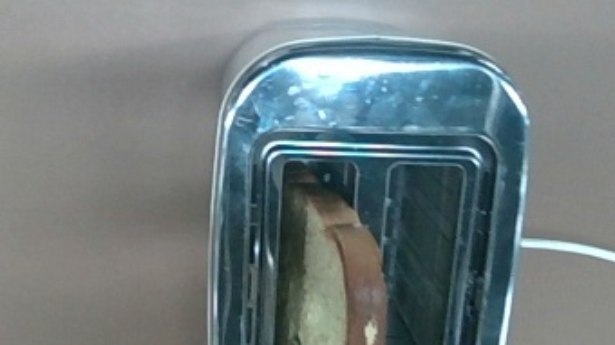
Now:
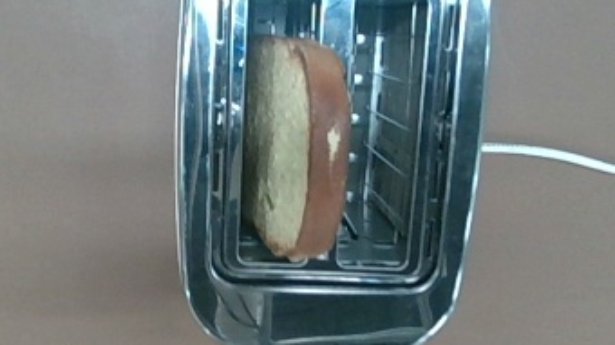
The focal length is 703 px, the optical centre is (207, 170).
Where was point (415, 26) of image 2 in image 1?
[447, 182]
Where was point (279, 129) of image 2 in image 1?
[313, 292]
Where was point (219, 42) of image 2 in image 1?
[254, 205]
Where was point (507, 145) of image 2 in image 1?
[532, 240]
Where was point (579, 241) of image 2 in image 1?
[598, 331]
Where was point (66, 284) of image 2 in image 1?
out of view
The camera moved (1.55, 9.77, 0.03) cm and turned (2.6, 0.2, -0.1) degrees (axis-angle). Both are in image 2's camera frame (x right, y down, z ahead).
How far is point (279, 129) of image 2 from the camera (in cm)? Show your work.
In image 1: (313, 292)
Lens distortion: small
With the camera's turn undone = (313, 292) rotated by (-2.6, -0.2, 0.1) degrees = (311, 325)
Disparity in y = 325 - 129 = 196 px
Pixels from centre = 325 - 170 = 155 px
Depth = (focal length * move down - pixels from centre * move ahead) / disparity = (703 * 9.77 - 155 * 0.03) / 196 = (6868.31 - 4.65) / 196 = 6863.66 / 196 = 35.0 cm
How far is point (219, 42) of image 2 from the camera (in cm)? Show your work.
In image 1: (254, 205)
Lens distortion: small
With the camera's turn undone = (254, 205) rotated by (-2.6, -0.2, 0.1) degrees = (252, 237)
Disparity in y = 237 - 42 = 195 px
Pixels from centre = 237 - 170 = 67 px
Depth = (focal length * move down - pixels from centre * move ahead) / disparity = (703 * 9.77 - 67 * 0.03) / 195 = (6868.31 - 2.01) / 195 = 6866.3 / 195 = 35.2 cm
